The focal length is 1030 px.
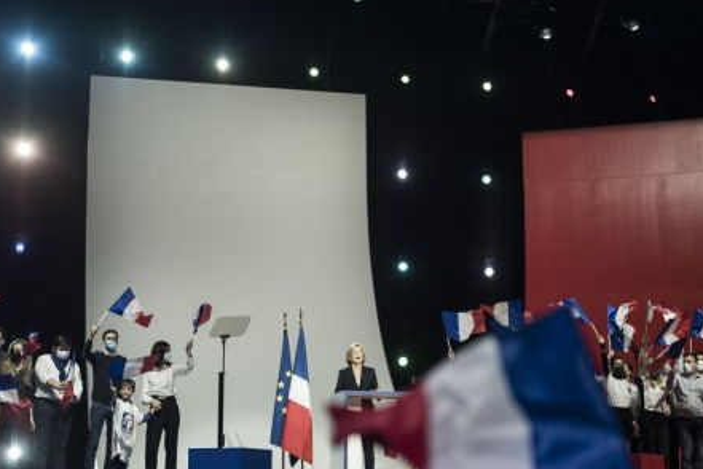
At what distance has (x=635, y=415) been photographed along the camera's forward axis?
36.0 ft

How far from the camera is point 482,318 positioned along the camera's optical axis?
12623 mm

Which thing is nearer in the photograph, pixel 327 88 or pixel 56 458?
pixel 56 458

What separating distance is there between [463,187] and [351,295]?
2245mm

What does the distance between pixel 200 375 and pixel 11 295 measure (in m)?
2.49

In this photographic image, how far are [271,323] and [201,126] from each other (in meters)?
2.81

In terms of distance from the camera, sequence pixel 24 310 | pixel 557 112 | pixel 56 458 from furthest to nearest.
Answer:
1. pixel 557 112
2. pixel 24 310
3. pixel 56 458

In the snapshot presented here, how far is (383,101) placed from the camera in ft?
47.2

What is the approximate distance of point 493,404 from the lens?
113 inches

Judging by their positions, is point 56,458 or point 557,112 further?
point 557,112

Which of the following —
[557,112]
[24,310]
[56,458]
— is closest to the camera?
[56,458]

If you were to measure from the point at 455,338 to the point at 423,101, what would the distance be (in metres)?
3.71

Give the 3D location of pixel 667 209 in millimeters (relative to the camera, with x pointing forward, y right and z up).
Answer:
(14319, 4365, 342)

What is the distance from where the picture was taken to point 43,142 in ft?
43.1

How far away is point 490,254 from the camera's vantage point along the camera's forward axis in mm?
14340

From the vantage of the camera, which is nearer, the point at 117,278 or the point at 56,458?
the point at 56,458

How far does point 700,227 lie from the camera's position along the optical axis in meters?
14.2

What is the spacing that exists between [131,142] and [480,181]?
481 cm

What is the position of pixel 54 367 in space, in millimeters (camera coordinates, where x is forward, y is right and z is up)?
(9881, -2837, -1273)

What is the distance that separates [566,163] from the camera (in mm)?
14637

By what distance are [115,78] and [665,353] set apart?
7756 millimetres

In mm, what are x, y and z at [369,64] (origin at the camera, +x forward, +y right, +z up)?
(14459, 245, 2376)

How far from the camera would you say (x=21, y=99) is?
13.1 metres
